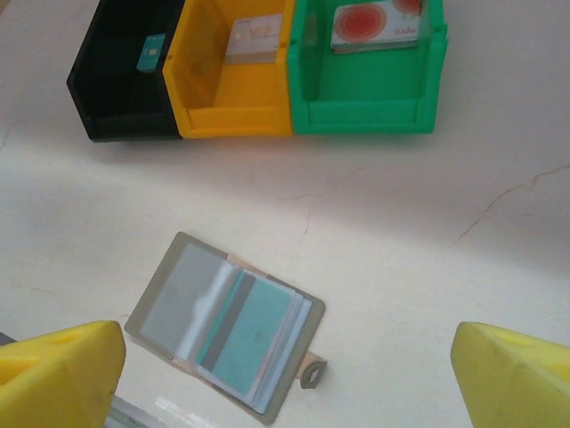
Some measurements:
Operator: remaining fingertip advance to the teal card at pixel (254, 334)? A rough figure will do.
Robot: Still 14 cm.
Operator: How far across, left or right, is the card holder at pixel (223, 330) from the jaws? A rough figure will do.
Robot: 5 cm left, roughly.
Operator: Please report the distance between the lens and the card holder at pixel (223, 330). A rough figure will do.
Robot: About 30 cm from the camera.
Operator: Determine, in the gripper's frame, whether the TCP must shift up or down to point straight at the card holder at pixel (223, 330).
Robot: Go down.
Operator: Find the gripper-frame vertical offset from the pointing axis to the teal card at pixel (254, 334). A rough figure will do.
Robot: It's 15 cm down.
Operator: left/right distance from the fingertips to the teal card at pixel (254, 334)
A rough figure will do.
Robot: Looks like 3 cm left.
